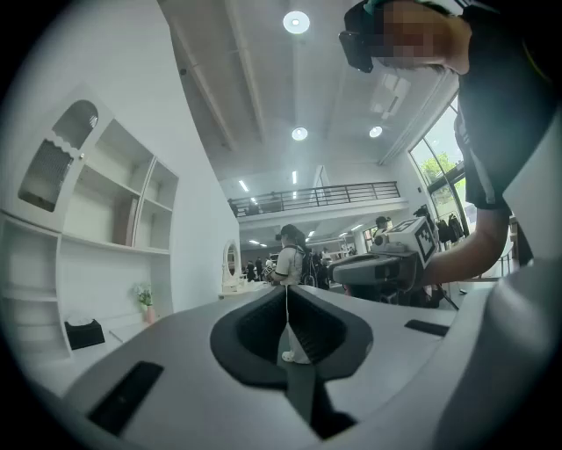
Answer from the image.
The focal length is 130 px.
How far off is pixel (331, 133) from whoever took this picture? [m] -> 4.46
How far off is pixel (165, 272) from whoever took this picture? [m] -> 0.73
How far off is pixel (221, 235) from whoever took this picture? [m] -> 2.07
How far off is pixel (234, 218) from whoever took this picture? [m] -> 2.81
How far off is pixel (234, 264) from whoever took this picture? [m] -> 2.50
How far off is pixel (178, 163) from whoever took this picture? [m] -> 1.12
